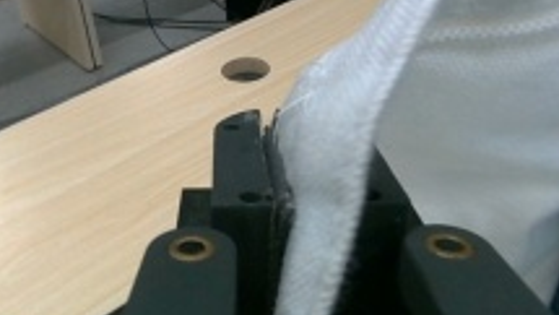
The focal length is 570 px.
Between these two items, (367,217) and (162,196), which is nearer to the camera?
(367,217)

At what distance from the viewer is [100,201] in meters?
0.43

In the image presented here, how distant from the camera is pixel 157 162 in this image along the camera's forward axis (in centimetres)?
46.6

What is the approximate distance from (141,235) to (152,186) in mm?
53

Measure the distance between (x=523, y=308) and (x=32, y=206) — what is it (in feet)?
1.39

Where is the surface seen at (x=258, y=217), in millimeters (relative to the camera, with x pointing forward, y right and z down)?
(83, -3, 9)

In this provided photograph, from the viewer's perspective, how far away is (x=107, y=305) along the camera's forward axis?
35.5 cm

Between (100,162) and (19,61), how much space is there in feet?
6.17

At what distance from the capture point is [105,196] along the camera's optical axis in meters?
0.43

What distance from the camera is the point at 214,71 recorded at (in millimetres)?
581

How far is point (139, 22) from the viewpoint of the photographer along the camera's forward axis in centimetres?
223.2

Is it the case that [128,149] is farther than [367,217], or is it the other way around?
[128,149]

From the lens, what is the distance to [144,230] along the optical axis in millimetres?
406

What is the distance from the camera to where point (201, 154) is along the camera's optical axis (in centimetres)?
47.3

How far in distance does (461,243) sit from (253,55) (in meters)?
0.55

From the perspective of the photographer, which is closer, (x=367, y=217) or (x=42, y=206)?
(x=367, y=217)

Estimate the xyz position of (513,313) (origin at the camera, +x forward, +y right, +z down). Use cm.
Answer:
(6.3, 2.5, 1.6)
